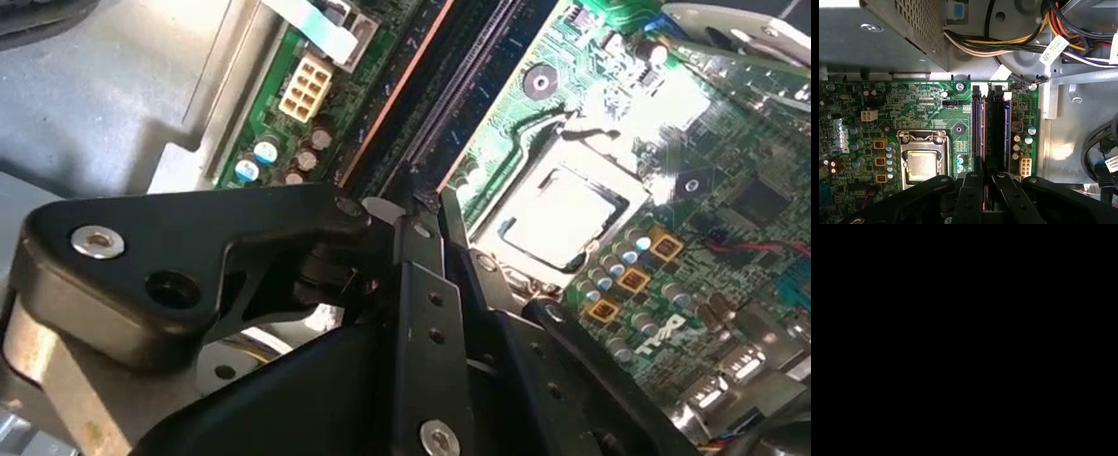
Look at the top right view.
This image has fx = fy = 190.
1. Of the two, the processor socket at (x=922, y=163) and the grey power supply box at (x=880, y=32), which one is farther back? Return JSON.
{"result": "processor socket"}
2. Of the two, the spot at pixel (x=1063, y=144) and the spot at pixel (x=1036, y=188), which one is farther back? Return JSON.
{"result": "spot at pixel (x=1063, y=144)"}
3. Of the two, the spot at pixel (x=820, y=65) and the green motherboard at (x=927, y=107), which one is farther back? Return JSON.
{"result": "green motherboard at (x=927, y=107)"}
